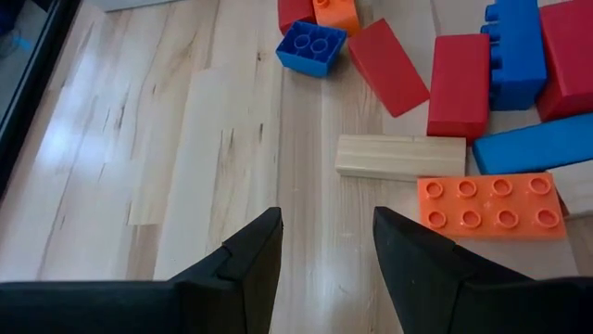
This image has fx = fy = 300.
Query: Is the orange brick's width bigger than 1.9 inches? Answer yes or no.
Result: No
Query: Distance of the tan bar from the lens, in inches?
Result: Looks like 7.1 inches.
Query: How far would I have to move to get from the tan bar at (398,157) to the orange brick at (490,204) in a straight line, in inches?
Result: Straight line: 2.1 inches.
